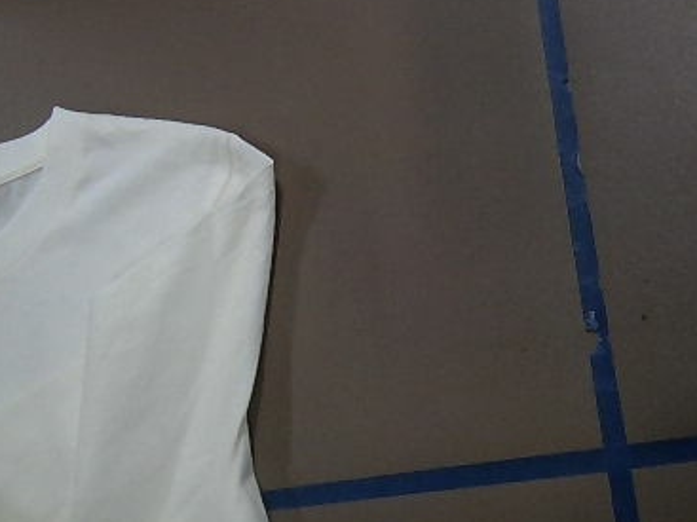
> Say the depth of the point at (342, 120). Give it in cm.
The point at (342, 120) sits about 45.9 centimeters away.
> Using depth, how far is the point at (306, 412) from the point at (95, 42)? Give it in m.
Close to 0.271 meters.
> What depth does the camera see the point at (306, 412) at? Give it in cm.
Roughly 42.7 centimeters.
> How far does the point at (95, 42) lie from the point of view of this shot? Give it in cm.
It's roughly 54.6 centimeters from the lens.
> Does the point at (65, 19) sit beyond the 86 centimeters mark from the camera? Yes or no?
No
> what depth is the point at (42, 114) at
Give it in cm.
About 55.0 centimeters.
